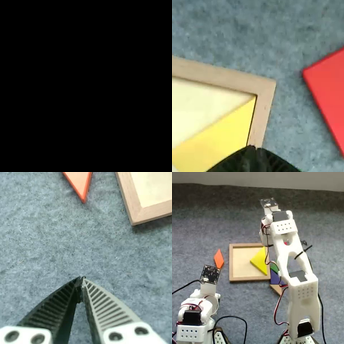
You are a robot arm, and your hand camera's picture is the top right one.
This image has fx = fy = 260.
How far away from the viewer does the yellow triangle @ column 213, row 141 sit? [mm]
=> 162 mm, roughly.
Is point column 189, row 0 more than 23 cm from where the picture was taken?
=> No.
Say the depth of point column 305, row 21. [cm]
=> 15.2 cm from the camera.
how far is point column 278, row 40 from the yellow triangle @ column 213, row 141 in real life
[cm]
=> They're about 7.5 cm apart.
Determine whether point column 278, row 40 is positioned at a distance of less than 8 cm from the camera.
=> No.
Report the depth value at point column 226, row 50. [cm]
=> Estimated at 16.0 cm.
